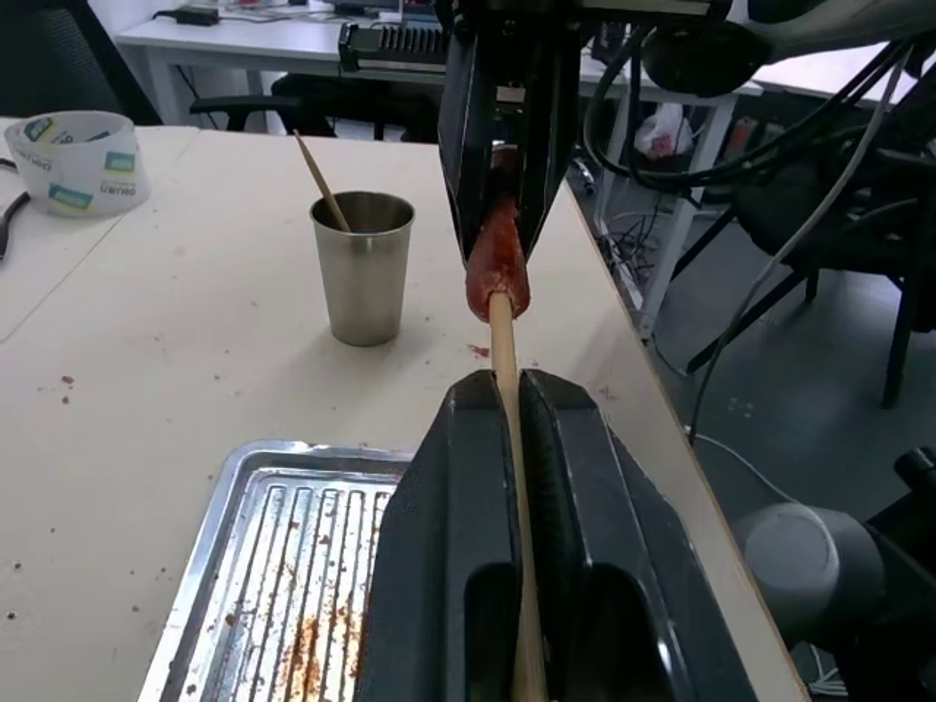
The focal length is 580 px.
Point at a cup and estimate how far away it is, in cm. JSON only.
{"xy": [363, 266], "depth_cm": 34.6}
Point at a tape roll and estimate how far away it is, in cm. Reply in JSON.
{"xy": [73, 163], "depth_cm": 49.2}
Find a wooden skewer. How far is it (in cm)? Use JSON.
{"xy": [505, 359], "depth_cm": 10.3}
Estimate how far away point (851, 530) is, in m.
0.39
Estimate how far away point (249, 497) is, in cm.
26.7
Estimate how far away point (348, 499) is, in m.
0.27
